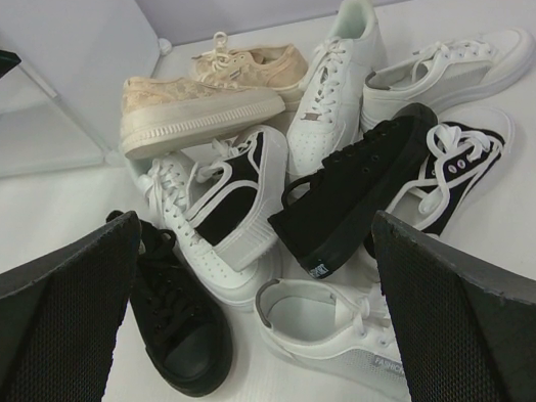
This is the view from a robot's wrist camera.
| the black shoe at (327,221) physical width (cm) | 7.4 |
| the white shoe at (450,73) longest visible dimension (cm) | 22.6 |
| depth order the beige shoe at (177,114) vs the black shoe at (327,221) - farther | beige shoe |
